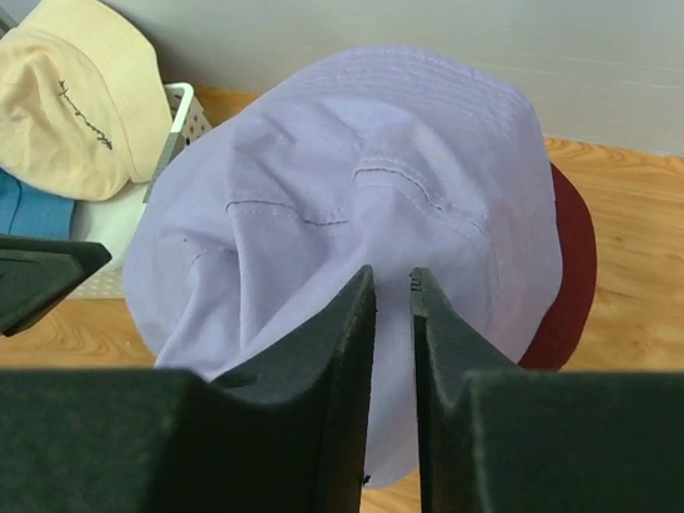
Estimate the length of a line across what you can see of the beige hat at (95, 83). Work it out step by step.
Real span: about 20.4 cm
Edges: (16, 175), (139, 34)
Span in the image = sqrt((139 - 16)^2 + (175 - 34)^2) = 187 px
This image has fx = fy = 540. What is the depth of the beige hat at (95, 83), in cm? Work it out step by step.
Depth = focal length * real span / span in the image = 540 * 20.4 / 187 = 58.9 cm
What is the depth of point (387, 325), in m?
0.151
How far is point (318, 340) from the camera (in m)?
0.092
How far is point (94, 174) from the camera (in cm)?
58.1
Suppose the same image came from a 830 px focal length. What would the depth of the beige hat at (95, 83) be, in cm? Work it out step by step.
Depth = focal length * real span / span in the image = 830 * 20.4 / 187 = 90.5 cm
